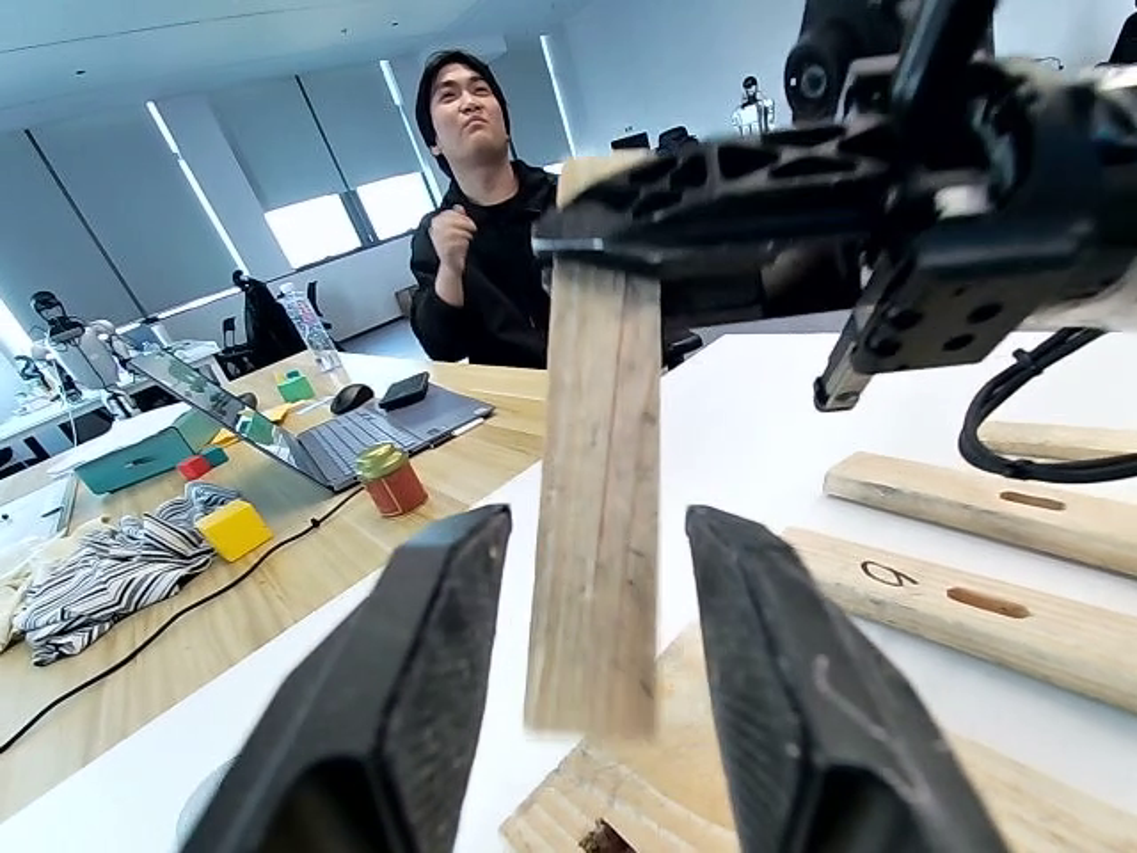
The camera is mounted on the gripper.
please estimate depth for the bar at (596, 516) I'd say 11.4 cm.
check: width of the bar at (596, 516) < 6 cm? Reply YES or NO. YES
